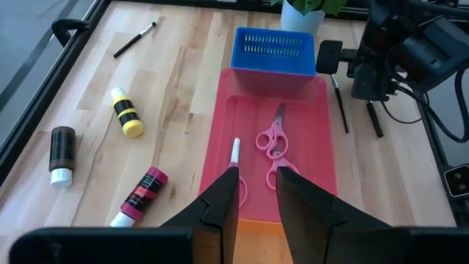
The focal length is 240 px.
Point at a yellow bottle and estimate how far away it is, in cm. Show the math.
Pixel: (129, 119)
Opposite edges: (117, 116), (134, 108)
Size in the image = √((134 − 117)² + (116 − 108)²) = 19 px
True size ≈ 3.2 cm
Depth = focal length × true size / size in the image = 240 × 3.2 / 19 = 40.4 cm
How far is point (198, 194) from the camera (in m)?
0.379
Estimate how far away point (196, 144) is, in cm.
42.1
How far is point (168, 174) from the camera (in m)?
0.395
